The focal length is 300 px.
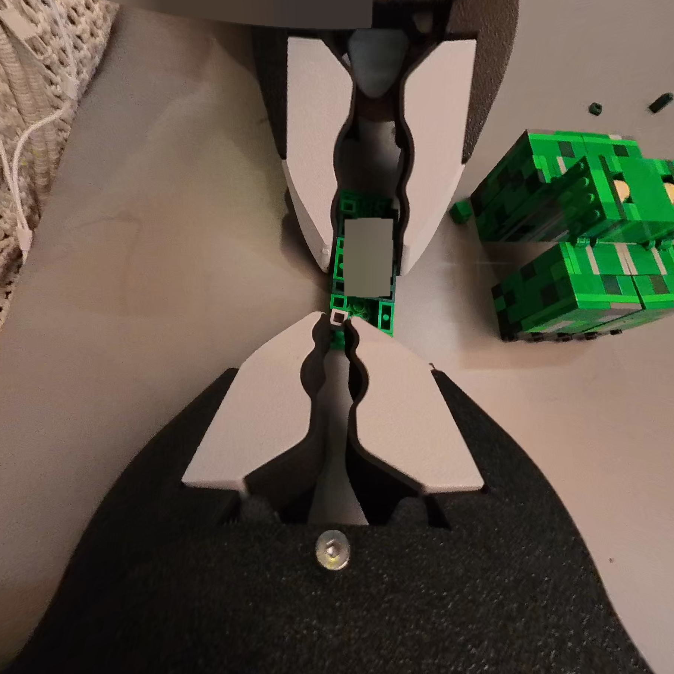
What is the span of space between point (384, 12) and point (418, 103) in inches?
1.33

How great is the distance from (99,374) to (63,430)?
0.027 m

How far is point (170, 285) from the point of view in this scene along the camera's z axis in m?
0.156

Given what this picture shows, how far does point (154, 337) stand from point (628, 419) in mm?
265

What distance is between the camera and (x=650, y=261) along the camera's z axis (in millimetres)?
145

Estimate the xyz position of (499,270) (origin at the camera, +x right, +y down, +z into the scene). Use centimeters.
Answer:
(10.2, -4.2, 19.1)

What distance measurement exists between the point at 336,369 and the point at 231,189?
0.122 meters

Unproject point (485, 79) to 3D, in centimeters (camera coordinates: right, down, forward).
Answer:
(6.1, -10.5, 12.4)

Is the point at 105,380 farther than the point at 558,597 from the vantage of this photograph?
Yes

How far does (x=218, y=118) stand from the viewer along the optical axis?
0.190 metres

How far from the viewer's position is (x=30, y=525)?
120 mm

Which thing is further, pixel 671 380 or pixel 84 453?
pixel 671 380

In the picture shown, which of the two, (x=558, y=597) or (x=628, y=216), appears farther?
(x=628, y=216)

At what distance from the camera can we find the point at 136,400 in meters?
0.139

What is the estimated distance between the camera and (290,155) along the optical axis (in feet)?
0.452

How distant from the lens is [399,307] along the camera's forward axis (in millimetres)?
173

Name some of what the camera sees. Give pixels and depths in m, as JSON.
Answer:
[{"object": "panel", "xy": [386, 317], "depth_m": 0.151}]

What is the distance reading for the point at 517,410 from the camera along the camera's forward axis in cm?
16.6
